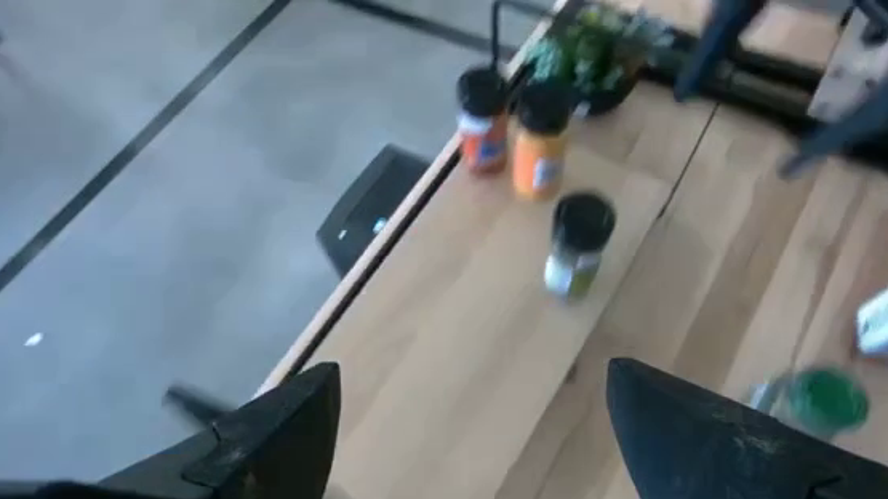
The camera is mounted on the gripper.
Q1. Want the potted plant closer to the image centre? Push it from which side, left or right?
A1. right

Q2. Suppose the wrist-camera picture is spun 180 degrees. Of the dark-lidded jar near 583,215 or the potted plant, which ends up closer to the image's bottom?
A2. the potted plant

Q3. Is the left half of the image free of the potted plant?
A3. yes

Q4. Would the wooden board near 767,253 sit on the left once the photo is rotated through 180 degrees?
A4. yes

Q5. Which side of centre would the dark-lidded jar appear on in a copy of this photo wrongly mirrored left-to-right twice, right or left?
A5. right

